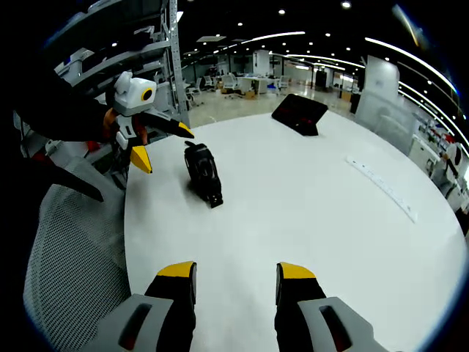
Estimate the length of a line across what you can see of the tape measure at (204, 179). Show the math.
Real size ≈ 12.3 cm
Edges: (194, 143), (212, 207)
Apparent size = √((212 - 194)² + (207 - 143)²) = 66 px
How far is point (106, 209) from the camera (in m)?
0.244
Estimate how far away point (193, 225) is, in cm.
24.3
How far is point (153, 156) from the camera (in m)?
0.431
